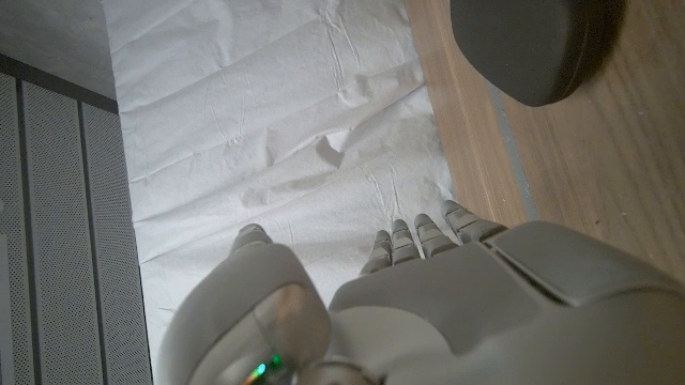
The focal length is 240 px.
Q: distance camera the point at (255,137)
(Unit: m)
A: Roughly 0.629 m.
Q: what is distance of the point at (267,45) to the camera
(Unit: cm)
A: It's roughly 62.4 cm from the lens.
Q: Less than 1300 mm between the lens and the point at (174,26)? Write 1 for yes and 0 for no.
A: 1
